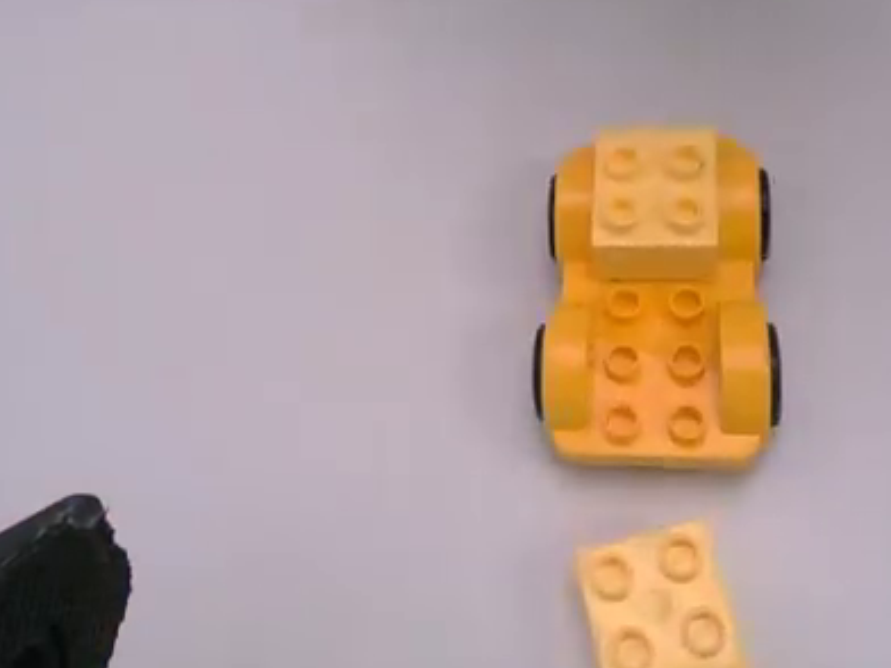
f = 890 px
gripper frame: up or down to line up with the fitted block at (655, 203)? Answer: down
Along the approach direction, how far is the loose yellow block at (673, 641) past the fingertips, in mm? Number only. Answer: 63
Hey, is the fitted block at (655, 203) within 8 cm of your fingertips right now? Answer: No.
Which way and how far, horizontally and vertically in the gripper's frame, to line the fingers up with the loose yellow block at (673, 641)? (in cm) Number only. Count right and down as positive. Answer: 2.9, 9.3
